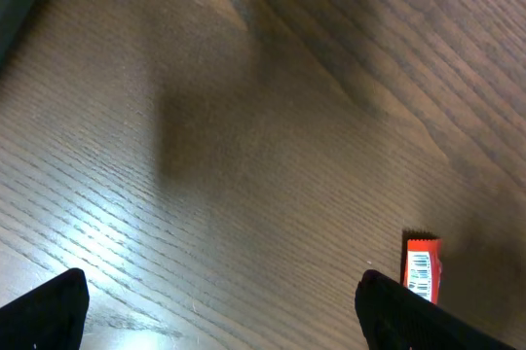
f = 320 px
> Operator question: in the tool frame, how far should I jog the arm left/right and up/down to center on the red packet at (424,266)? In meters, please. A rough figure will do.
Right by 0.14 m; down by 0.08 m
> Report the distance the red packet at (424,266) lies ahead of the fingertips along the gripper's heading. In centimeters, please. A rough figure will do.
10 cm
